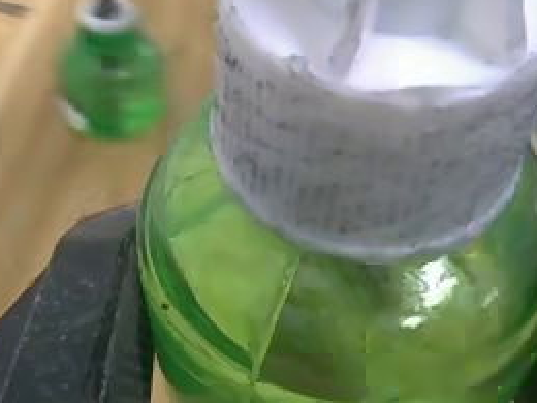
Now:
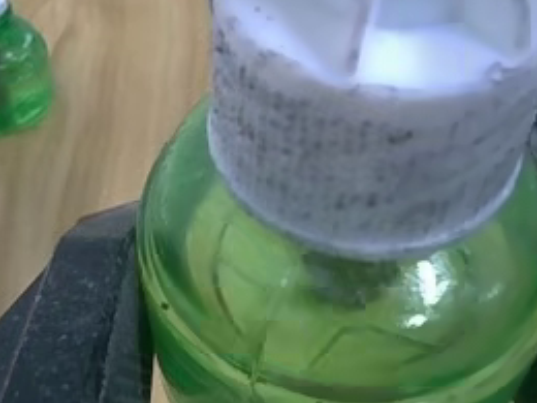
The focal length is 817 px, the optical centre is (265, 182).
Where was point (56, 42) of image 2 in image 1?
[168, 57]
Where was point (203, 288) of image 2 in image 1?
moved
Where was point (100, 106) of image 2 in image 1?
hidden
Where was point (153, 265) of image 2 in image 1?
on the gripper
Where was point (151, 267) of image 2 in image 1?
on the gripper
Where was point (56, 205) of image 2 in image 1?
hidden
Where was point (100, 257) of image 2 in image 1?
on the gripper
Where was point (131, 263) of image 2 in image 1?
on the gripper
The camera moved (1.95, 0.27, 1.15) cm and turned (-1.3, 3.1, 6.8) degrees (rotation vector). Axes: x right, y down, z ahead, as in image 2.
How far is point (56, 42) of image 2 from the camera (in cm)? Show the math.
In image 1: (168, 57)
Lens distortion: small
Without the rotation = (168, 57) rotated by (1.3, -3.1, -6.8) degrees = (107, 52)
Disparity in x = 107 - 56 = 51 px
Pixels from centre = 107 - 265 = -158 px
Depth = (focal length × move right - pixels from centre × move ahead) / disparity = (817 × 1.95 - (-158) × 1.15) / 51 = (1593.15 - (-181.7)) / 51 = 1774.85 / 51 = 34.8 cm
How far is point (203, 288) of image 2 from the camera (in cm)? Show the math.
In image 1: it moved, so can't triangulate
Depth by eye ≈ 7.1 cm
